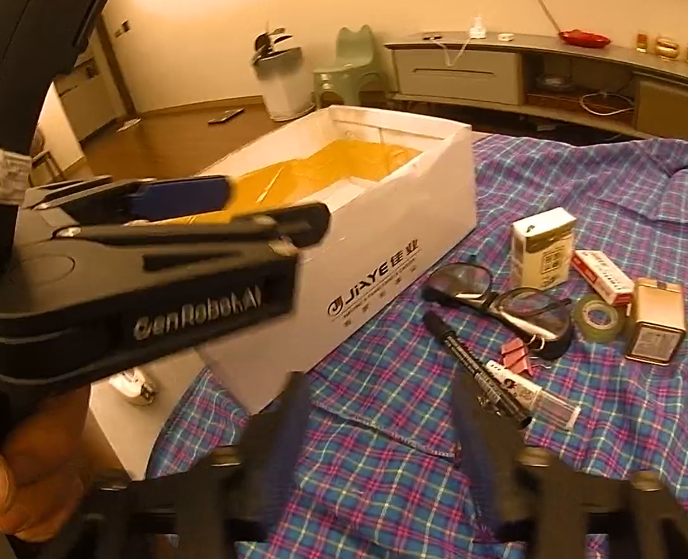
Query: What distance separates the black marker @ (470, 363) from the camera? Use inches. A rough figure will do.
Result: Roughly 11 in.
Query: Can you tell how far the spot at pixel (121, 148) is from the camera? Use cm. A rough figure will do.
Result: About 338 cm from the camera.
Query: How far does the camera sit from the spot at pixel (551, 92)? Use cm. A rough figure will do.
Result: About 132 cm.
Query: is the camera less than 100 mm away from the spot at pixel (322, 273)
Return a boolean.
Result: False
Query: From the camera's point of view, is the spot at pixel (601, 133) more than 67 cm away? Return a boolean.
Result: True
